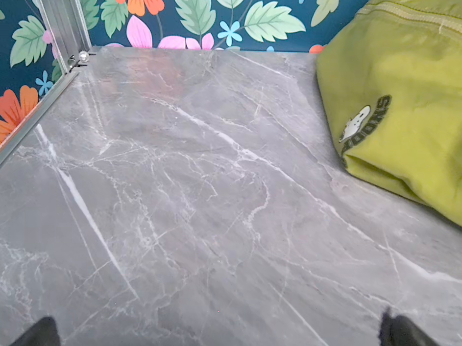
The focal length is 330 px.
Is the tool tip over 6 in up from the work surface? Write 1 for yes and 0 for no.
0
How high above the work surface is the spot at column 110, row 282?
around 0.0 in
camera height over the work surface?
around 7.3 in
